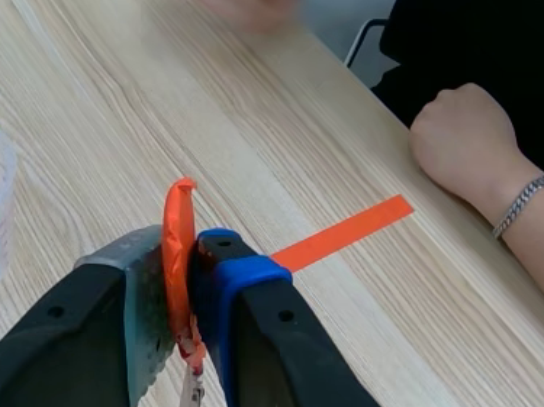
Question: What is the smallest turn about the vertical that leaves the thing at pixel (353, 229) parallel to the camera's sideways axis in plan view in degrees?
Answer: 35 deg

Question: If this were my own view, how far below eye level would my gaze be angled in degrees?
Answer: 50 deg

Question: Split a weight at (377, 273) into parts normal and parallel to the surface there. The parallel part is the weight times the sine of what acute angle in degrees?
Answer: 0 deg

